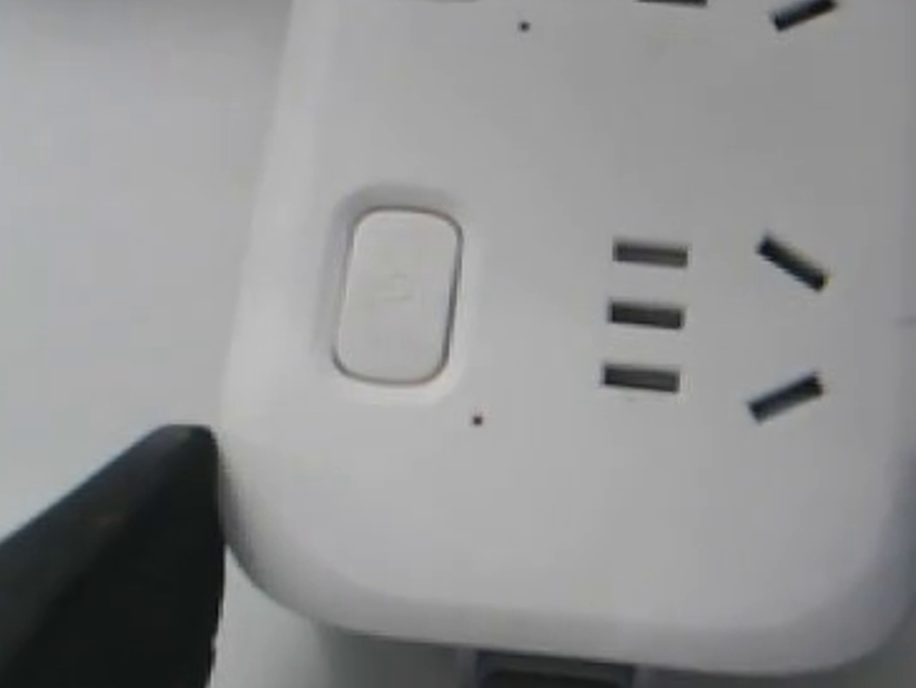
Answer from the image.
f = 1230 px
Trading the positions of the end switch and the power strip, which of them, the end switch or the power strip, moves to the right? The end switch
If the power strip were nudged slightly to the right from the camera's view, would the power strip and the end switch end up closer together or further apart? Further apart
